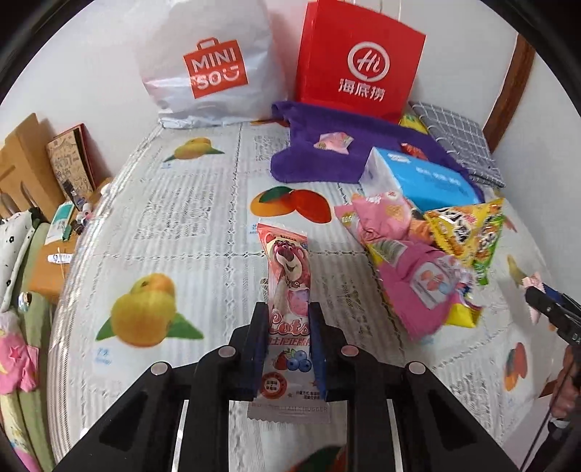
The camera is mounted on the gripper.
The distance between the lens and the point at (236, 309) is 15.3 cm.
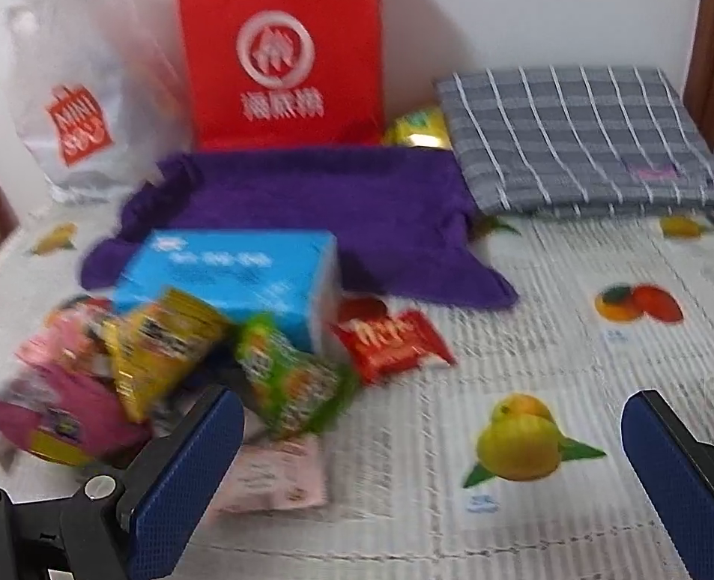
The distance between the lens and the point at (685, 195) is 41.0 cm.
